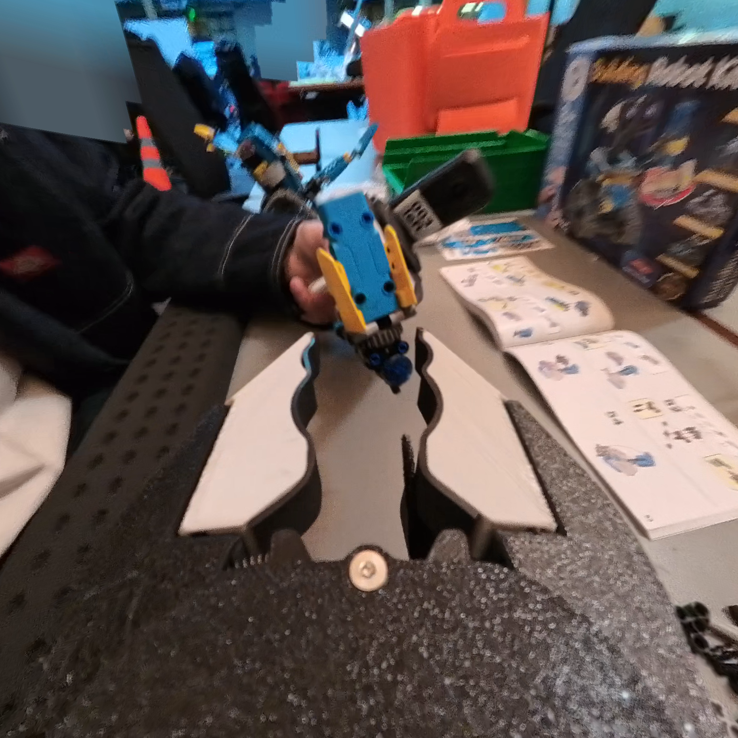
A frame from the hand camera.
Find how much deeper the point at x=314, y=155 is than the point at x=432, y=310 in this image.
Answer:
Around 720 millimeters deeper.
distance from camera to the point at x=244, y=273?
Answer:
It's about 345 millimeters away.
depth of the point at x=195, y=152
Answer:
Estimated at 1104 millimeters.
